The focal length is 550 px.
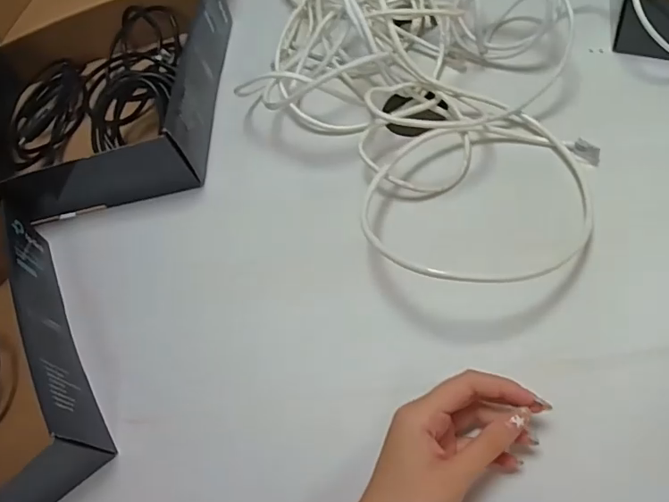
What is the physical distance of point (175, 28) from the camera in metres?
0.539

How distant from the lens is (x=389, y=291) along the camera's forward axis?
392 mm

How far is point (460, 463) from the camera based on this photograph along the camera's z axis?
279mm

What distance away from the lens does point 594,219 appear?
37.7 cm

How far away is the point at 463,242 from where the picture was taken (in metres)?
0.393

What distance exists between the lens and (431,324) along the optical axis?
1.224 feet

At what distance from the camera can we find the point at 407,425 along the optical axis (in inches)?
11.64

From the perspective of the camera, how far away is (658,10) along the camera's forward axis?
438 millimetres

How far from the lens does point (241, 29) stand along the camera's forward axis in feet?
1.961

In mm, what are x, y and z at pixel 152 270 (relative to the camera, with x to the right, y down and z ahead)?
(-153, 17, 437)

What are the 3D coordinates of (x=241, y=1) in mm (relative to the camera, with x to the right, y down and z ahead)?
(-132, -297, 625)
